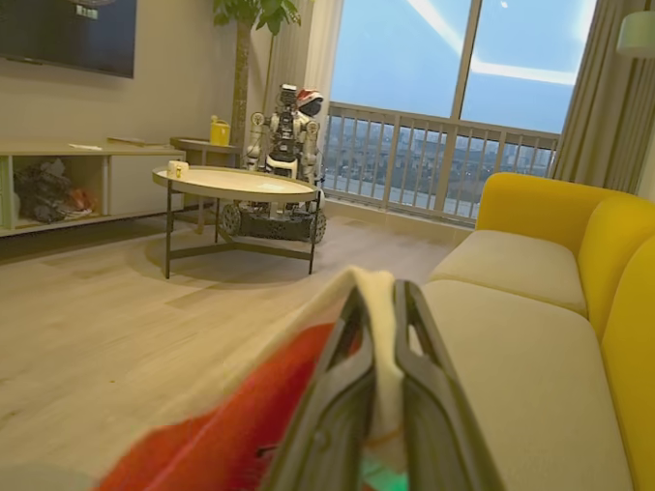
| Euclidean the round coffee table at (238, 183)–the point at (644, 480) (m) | 1.74 |
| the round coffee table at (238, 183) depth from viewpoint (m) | 2.09 |
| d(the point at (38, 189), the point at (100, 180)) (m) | 0.25 |
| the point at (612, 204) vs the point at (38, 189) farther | point at (38, 189) |
